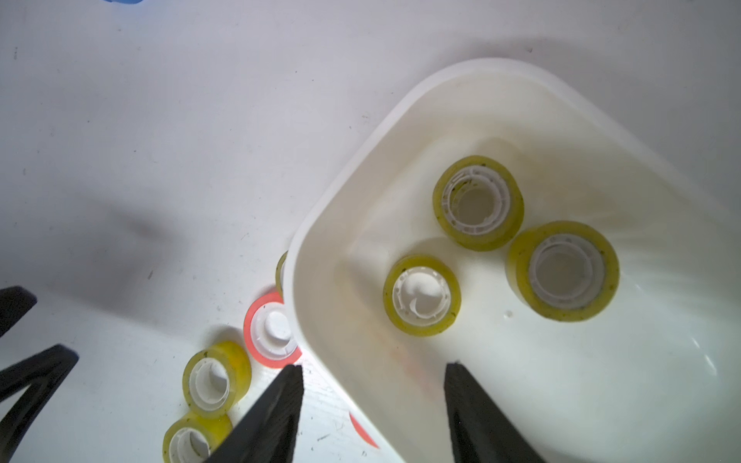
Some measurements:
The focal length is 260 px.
Comparing the shallow white plastic bin at [621, 386] with the tape roll at [562, 259], which one lies closer to the fingertips of the gripper?
[A] the tape roll
[B] the shallow white plastic bin
=> A
Would the yellow tape at [212, 396] be to the left of the fingers in this picture?
[A] Yes
[B] No
=> A
In the image, which vertical direction moves the gripper away from the yellow tape at [212, 396]?
[A] up
[B] down
=> A
